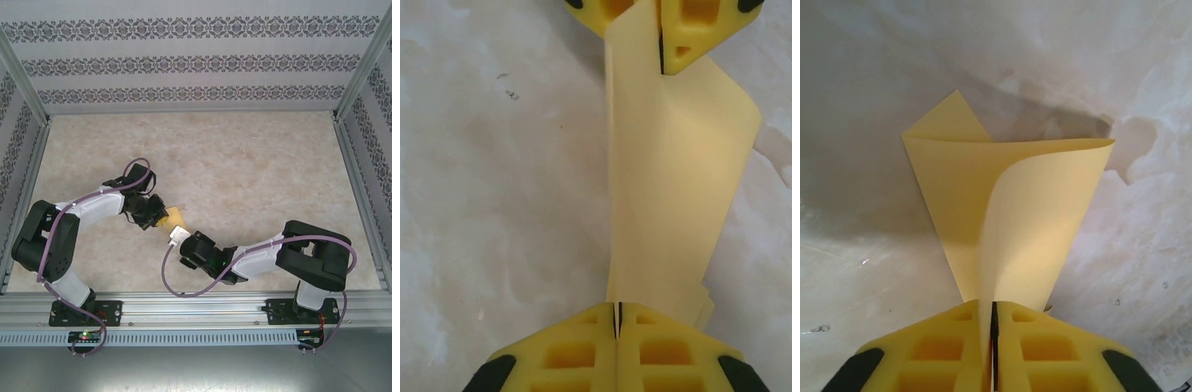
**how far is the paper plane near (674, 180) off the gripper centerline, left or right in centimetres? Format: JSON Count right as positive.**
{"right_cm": 2.2}

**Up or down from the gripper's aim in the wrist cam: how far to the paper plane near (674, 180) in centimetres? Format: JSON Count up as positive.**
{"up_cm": 2.5}

